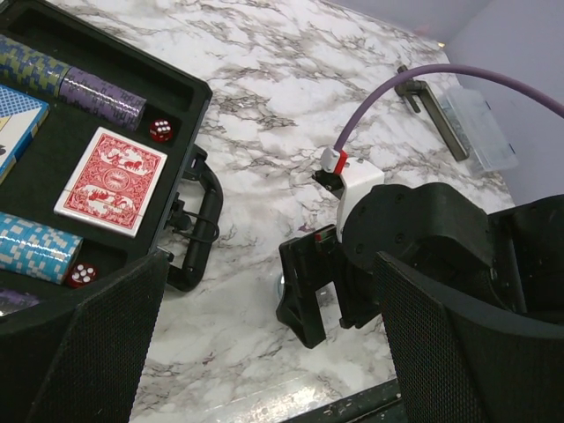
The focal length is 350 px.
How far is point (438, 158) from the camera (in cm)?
69.2
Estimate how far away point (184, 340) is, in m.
0.339
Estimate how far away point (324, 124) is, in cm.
56.3
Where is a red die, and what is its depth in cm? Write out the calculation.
Position in the image: (161, 128)
Edge pixels: (150, 130), (172, 130)
Size in pixels = 172 - 150 = 22 px
True size ≈ 2.3 cm
Distance = focal length · true size / size in pixels = 350 · 2.3 / 22 = 36.6 cm
